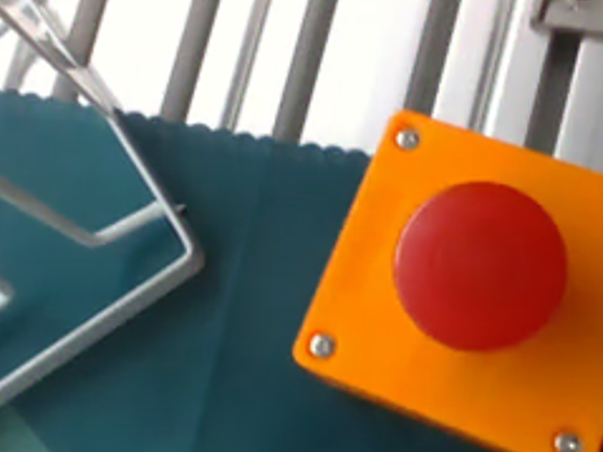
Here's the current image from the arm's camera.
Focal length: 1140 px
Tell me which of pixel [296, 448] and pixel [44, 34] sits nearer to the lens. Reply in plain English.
Of pixel [296, 448] and pixel [44, 34], the shallower in depth is pixel [296, 448].

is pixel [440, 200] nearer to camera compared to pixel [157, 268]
yes

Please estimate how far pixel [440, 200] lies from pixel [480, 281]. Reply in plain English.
The estimated distance from pixel [480, 281] to pixel [440, 200] is 0.020 m.

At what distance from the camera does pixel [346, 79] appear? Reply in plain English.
Pixel [346, 79] is at a depth of 0.362 m.

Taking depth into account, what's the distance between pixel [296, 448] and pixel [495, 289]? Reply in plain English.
Pixel [296, 448] and pixel [495, 289] are 0.109 m apart.

